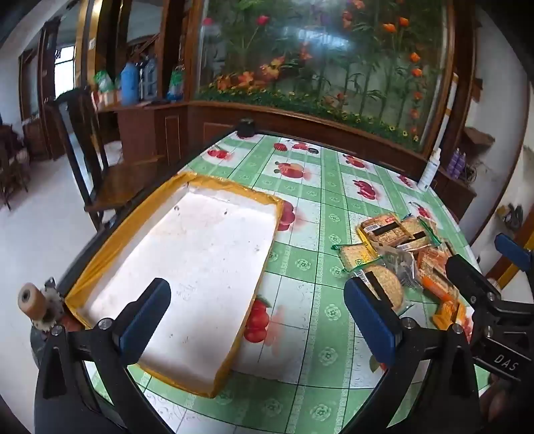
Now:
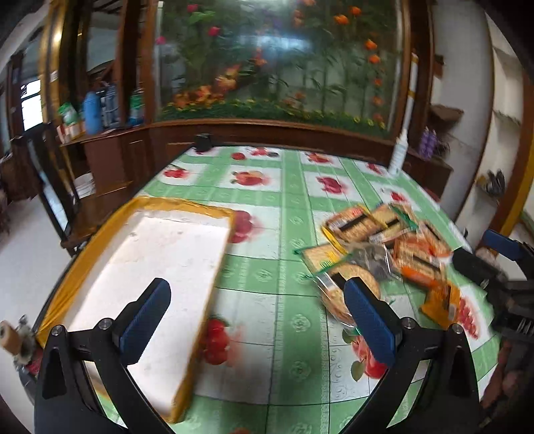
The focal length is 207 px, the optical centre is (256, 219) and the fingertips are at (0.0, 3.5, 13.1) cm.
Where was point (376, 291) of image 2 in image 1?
[400, 294]
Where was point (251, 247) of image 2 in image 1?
[293, 236]
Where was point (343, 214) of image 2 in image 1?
[376, 219]
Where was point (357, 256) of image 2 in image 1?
[388, 260]
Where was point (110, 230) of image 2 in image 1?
[155, 201]
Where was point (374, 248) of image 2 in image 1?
[404, 255]
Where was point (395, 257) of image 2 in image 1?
[418, 267]
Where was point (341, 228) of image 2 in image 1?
[375, 232]
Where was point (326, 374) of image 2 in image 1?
[349, 362]
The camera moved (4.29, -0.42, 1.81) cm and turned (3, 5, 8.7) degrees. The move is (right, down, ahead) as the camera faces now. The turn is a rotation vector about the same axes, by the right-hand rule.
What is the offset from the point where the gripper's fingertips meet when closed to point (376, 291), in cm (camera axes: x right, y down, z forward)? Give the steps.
Match in image 1: (400, 294)
Lens distortion: too large to triangulate
Depth by eye: about 20.7 cm
Right of the camera: about 14.4 cm
Down from the camera: about 8.7 cm
Offset = (right, down, depth) - fingertips = (14.4, 8.7, 20.7) - (0.0, 3.5, 13.1) = (14.4, 5.2, 7.6) cm
If I closed now, would that point be between the fingertips? no
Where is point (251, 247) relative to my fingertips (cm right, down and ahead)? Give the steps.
Match in image 1: (293, 236)
Lens distortion: small
Without the rotation = (293, 236) rotated by (-3, -5, -8.7) degrees = (278, 242)
Disparity in x = 278 - 251 = 27 px
Pixels from centre = 278 - 256 = 22 px
Depth = (focal length * move right - pixels from centre * move ahead) / disparity = (207 * 4.29 - 22 * 1.81) / 27 = (888.03 - 39.82) / 27 = 848.21 / 27 = 31.4 cm
Right of the camera: about -0.9 cm
Down from the camera: about 4.3 cm
Offset = (right, down, depth) - fingertips = (-0.9, 4.3, 31.4) - (0.0, 3.5, 13.1) = (-0.9, 0.8, 18.3) cm
If I closed now, would that point be between the fingertips? no
